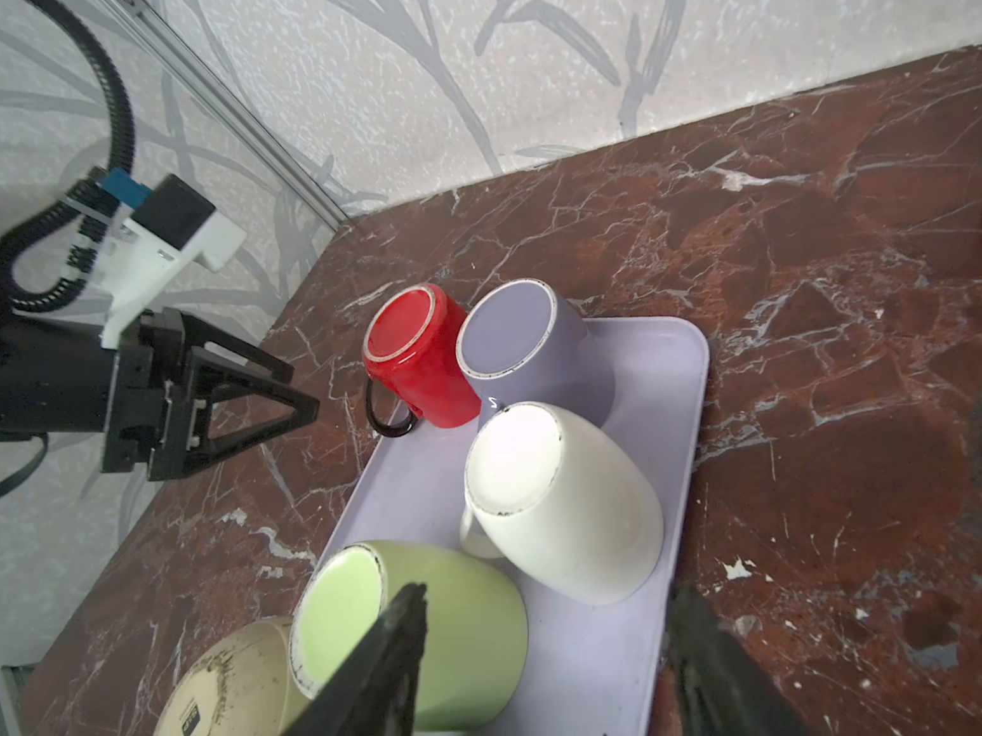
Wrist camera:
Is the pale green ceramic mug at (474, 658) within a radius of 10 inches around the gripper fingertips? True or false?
true
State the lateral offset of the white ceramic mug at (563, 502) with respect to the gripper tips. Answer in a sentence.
Seen from the wrist camera, the white ceramic mug at (563, 502) is offset from the fingertips by 0.4 inches to the right.
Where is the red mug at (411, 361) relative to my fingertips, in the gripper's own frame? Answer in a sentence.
The fingertips will meet the red mug at (411, 361) after a gripper-frame move of 3.6 inches to the left, 2.2 inches down and 8.5 inches forward.
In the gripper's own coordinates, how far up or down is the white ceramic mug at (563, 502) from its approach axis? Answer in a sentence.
The TCP, moving up or down in the end effector's frame to center on the white ceramic mug at (563, 502), needs to go 1.7 inches down.
